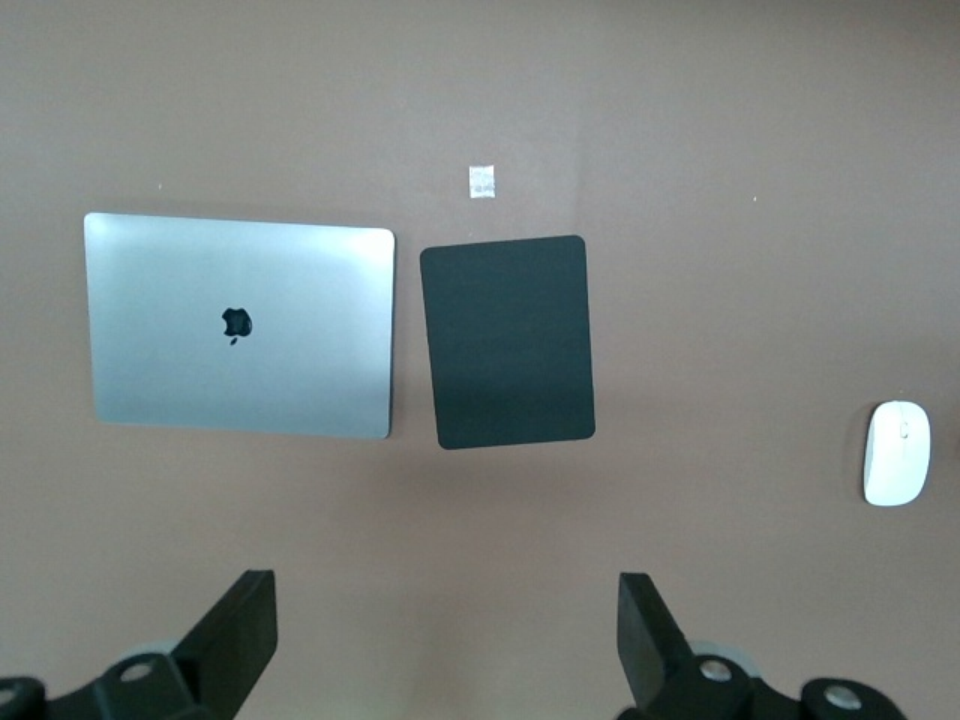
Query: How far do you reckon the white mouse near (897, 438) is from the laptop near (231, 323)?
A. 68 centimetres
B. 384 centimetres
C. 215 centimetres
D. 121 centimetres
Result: A
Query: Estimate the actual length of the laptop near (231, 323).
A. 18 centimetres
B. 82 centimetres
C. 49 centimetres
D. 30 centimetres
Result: D
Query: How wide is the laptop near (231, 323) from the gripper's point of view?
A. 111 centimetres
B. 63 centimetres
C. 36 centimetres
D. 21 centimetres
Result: D
